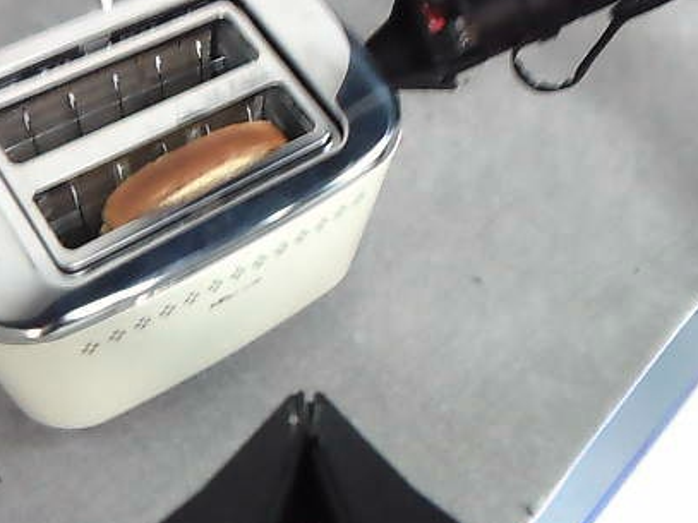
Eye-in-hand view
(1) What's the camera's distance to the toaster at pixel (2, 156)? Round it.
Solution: About 37 centimetres.
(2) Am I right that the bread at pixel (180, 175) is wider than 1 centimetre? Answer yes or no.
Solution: Yes.
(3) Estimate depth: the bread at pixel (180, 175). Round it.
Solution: About 37 centimetres.
